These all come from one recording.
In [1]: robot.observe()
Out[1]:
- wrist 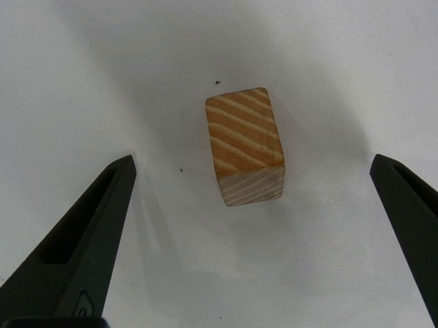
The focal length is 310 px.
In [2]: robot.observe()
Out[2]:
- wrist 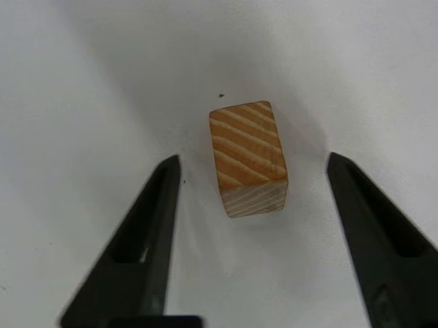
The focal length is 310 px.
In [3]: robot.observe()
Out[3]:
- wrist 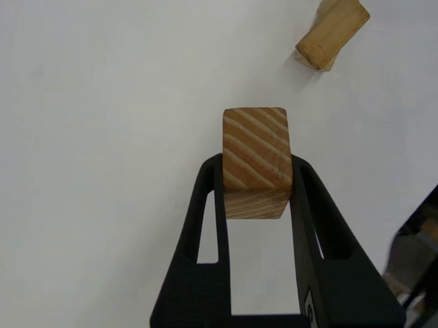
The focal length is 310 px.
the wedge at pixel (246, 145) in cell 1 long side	1.9 in.
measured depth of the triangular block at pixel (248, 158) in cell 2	4.5 in.
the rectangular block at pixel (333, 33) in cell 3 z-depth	10.7 in.
